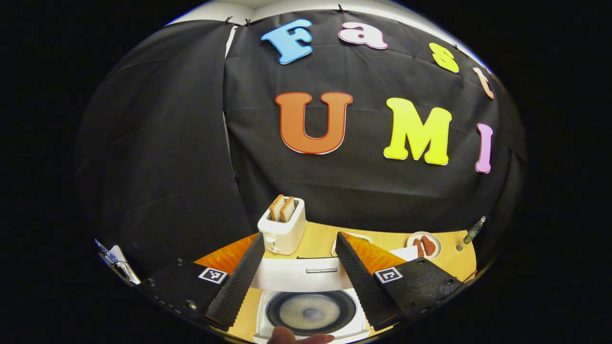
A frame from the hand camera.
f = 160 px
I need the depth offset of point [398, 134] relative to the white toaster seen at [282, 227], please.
2.7 in
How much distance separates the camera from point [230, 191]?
28.3 in
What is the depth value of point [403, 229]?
25.4 in
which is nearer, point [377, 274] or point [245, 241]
point [377, 274]
